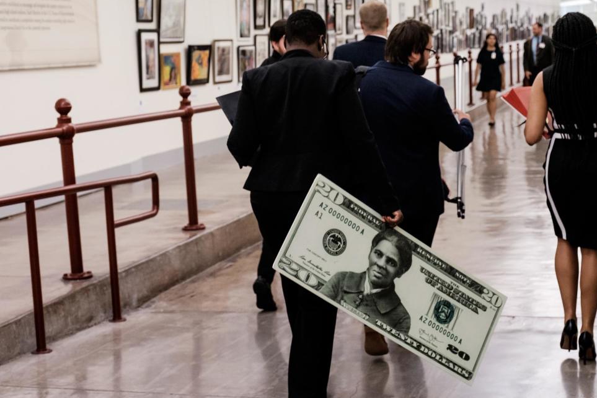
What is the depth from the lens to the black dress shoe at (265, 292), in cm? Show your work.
Edges: (259, 277), (268, 312)
Physical span parallel to the image plane ≈ 20.5 cm
Span in pixels = √((268 - 259)² + (312 - 277)²) = 36 px
Focal length ≈ 1030 px
Depth = focal length · physical span / span in pixels = 1030 · 20.5 / 36 = 586.5 cm
